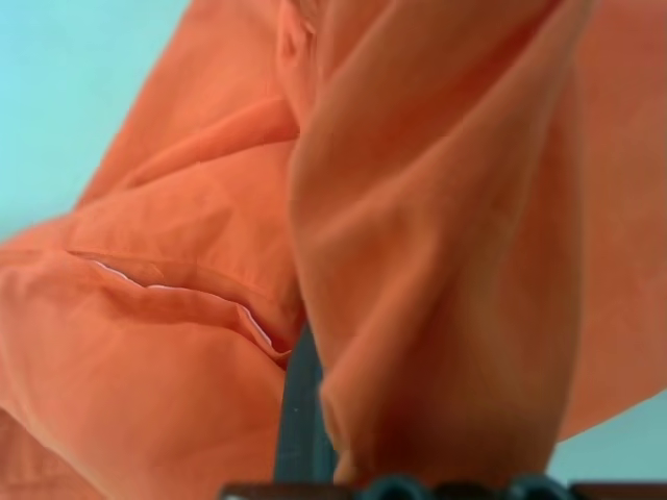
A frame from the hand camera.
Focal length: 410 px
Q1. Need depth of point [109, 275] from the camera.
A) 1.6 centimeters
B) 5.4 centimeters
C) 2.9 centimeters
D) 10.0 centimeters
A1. D

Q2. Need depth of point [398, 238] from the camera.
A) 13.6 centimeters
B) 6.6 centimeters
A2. B

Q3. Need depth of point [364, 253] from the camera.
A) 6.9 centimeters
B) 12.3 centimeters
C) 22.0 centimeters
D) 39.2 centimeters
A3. A

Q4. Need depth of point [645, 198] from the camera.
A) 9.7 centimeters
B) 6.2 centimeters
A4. A

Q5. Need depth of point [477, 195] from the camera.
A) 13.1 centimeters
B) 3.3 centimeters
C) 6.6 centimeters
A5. C

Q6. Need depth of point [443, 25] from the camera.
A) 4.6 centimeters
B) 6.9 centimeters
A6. B

